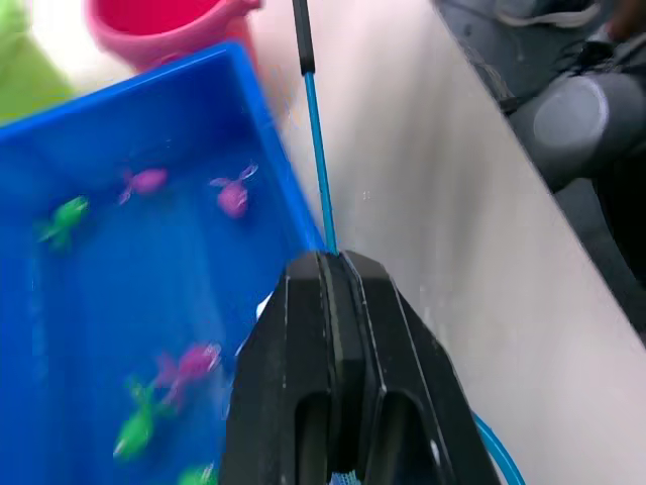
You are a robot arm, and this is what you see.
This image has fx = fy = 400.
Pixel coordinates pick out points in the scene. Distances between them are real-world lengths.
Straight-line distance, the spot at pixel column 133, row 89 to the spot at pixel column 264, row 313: 0.223m.
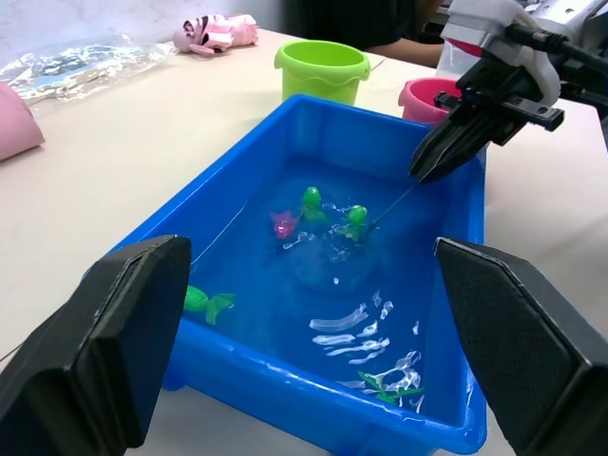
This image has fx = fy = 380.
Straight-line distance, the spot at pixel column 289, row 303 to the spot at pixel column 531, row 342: 0.199m.
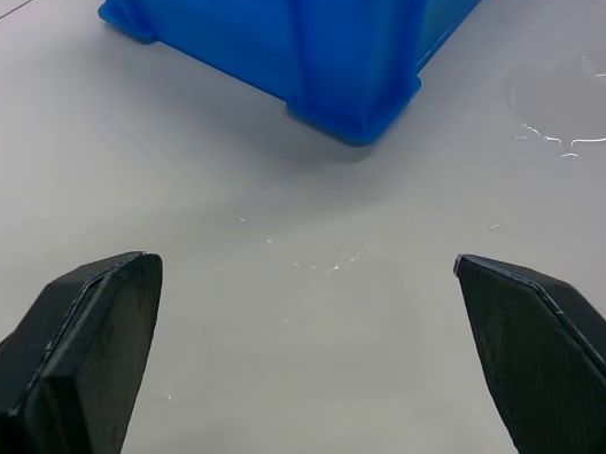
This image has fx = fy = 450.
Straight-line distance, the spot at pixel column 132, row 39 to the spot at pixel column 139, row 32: 0.013m.
